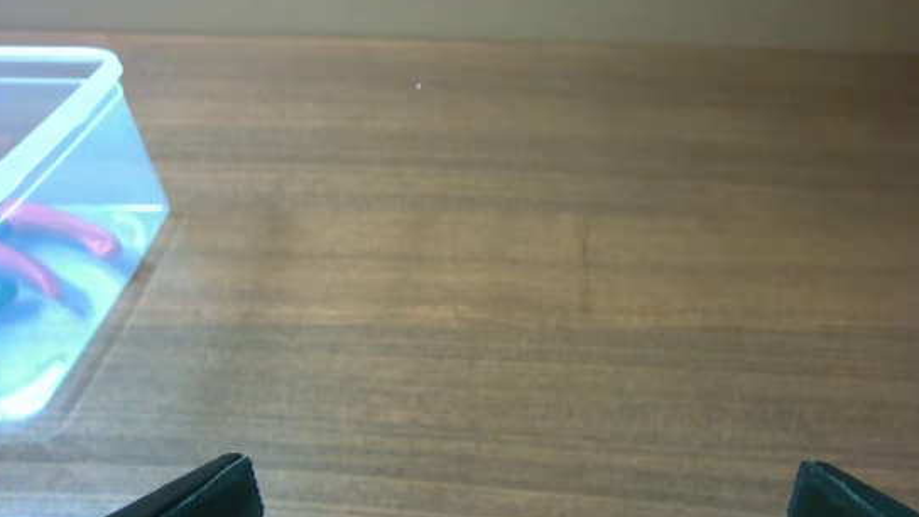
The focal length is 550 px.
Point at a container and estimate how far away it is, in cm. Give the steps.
Location: (76, 195)
Edges: (78, 48), (78, 357)
Apparent size = 357 − 48 = 309 px
Real size ≈ 16.3 cm
Distance from the camera = focal length × real size / apparent size = 550 × 16.3 / 309 = 29.0 cm
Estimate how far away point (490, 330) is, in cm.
29.5
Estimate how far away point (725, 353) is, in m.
0.290
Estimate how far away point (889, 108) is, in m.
0.499
